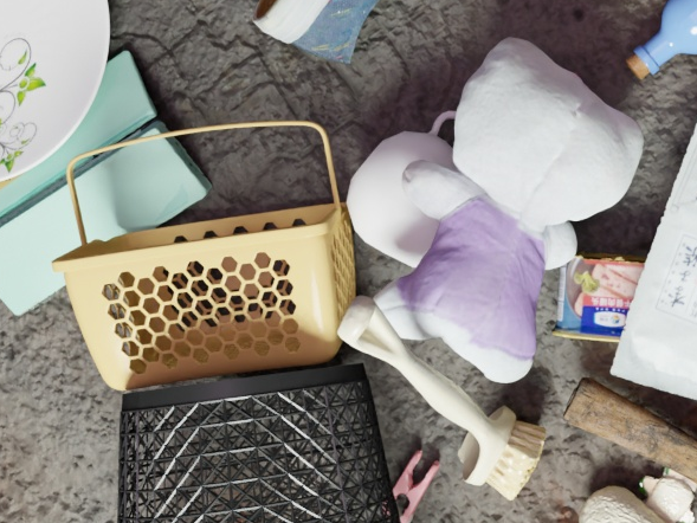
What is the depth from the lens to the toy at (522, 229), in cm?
69.8
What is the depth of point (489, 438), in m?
0.657
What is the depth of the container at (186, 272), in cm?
75.9
